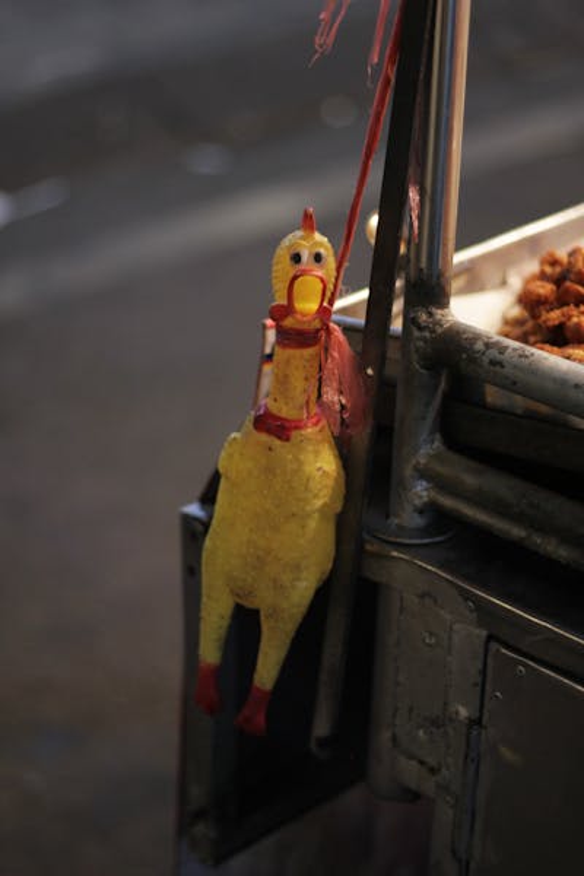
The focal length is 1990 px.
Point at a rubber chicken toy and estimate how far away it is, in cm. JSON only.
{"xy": [275, 485], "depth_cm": 113.1}
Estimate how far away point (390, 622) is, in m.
1.176
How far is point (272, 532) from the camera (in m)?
1.138
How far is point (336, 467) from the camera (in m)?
1.137
